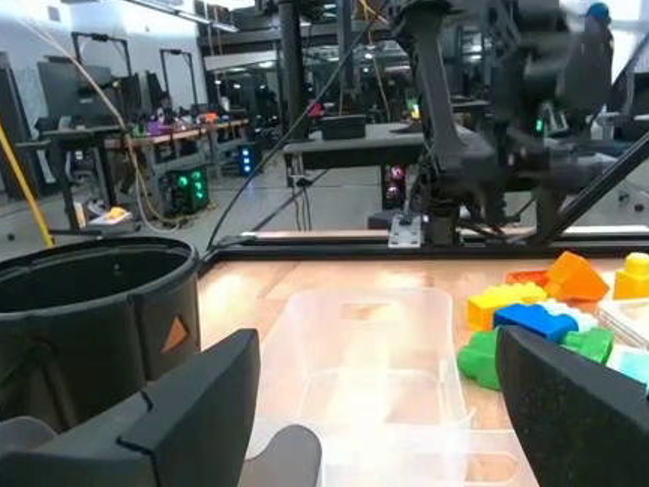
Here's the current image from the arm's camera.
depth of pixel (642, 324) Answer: 47.6 centimetres
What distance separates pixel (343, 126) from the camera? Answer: 123.6 centimetres
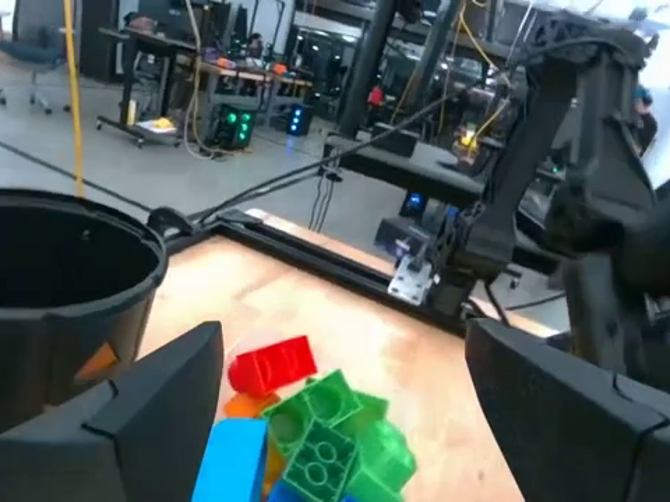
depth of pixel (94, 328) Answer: 24.0 centimetres
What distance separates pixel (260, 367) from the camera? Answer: 30.8 centimetres
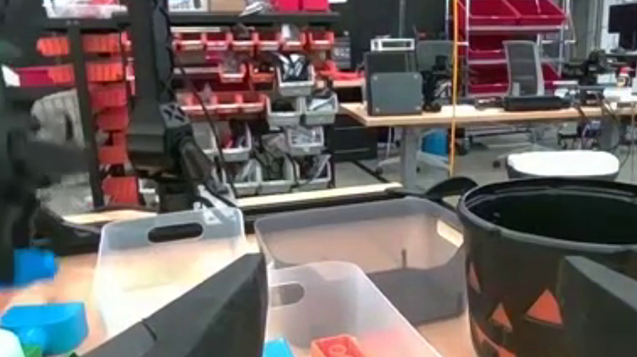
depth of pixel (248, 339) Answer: 9.1 centimetres
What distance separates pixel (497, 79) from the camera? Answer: 351.4 centimetres
